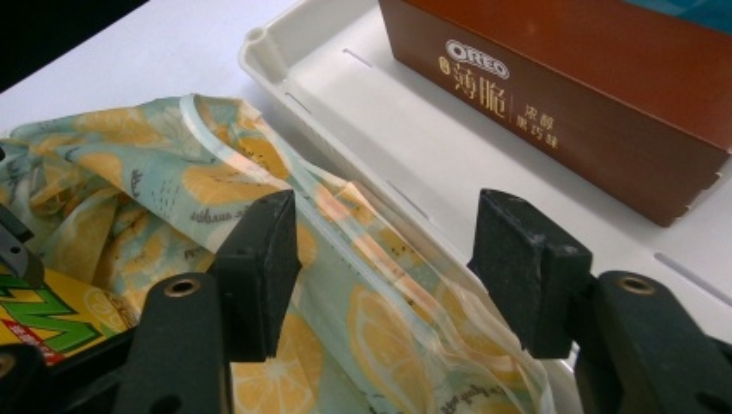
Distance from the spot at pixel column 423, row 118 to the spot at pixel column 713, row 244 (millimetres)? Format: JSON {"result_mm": 148}
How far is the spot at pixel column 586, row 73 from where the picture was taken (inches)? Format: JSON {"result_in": 5.8}
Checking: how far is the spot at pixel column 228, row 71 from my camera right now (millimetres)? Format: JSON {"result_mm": 313}
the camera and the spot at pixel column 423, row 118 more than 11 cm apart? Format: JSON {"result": true}
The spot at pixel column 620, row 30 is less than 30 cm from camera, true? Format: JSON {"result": true}
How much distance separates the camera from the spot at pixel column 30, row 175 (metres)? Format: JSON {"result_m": 0.212}
